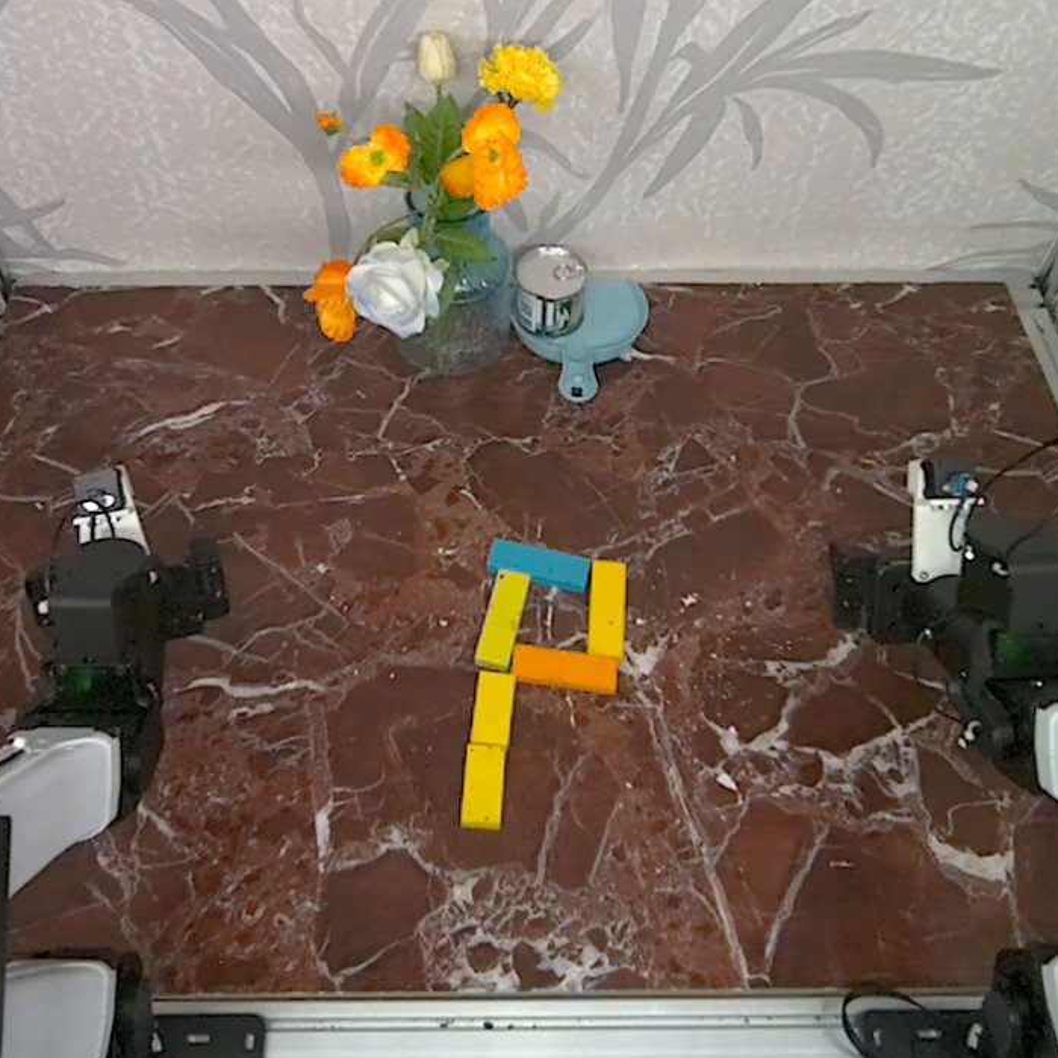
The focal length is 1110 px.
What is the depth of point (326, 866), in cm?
84.2
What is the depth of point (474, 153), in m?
0.783
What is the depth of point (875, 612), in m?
0.838
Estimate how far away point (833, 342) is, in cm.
118.1
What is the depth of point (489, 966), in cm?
80.0
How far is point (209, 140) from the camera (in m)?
1.137
